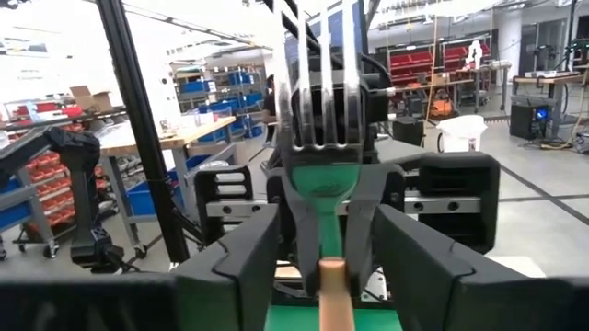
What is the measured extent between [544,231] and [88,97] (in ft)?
15.213

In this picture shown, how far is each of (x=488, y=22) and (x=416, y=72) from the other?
1.484m

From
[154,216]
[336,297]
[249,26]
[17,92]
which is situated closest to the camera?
[336,297]

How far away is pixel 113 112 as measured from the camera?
340.8 cm

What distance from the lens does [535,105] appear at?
4461mm

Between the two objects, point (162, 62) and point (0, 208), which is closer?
point (0, 208)

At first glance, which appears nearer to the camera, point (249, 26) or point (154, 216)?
point (154, 216)

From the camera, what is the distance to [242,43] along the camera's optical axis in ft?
17.677

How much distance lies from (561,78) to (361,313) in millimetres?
5284

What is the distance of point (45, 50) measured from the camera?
11.624 ft

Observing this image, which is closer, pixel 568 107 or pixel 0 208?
pixel 0 208

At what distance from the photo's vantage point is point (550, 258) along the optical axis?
1.983 metres

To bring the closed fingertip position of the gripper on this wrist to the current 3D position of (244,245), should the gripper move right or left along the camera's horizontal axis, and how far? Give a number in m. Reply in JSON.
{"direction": "left", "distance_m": 0.023}

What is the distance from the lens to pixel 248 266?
66 mm

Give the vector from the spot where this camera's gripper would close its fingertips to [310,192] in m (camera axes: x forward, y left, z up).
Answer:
(0.001, 0.005, 0.009)

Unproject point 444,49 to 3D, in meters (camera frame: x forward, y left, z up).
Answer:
(5.271, -2.686, 2.095)

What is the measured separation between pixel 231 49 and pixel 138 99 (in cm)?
521.2

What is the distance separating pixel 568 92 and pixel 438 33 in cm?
215.0

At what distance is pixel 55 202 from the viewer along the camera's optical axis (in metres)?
2.855

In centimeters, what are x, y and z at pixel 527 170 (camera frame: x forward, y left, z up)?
(349.0, -276.4, -4.8)

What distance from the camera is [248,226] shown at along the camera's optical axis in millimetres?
85

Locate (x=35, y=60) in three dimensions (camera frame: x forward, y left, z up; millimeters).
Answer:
(3515, 3088, 1268)

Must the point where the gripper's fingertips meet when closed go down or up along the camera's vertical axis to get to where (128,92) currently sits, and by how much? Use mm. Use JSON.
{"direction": "up", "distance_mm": 158}

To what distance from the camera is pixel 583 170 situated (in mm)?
3303

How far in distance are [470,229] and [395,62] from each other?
564.8 cm

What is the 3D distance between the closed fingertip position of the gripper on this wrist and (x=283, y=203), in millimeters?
78

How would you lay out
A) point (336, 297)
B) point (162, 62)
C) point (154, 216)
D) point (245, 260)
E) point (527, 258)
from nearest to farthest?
point (245, 260) < point (336, 297) < point (527, 258) < point (154, 216) < point (162, 62)
